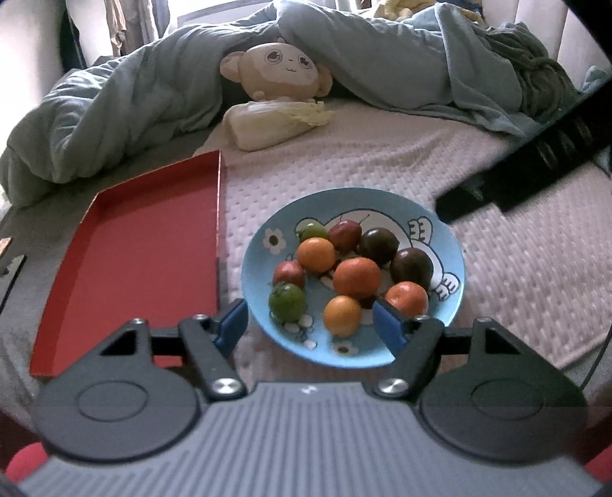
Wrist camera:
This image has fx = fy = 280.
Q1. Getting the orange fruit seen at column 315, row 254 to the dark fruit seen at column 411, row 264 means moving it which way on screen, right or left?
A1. right

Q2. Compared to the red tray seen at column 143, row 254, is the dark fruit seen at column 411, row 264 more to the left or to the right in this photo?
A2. right

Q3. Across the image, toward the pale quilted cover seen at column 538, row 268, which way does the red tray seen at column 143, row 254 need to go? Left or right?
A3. right

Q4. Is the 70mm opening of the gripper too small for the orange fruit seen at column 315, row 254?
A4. No

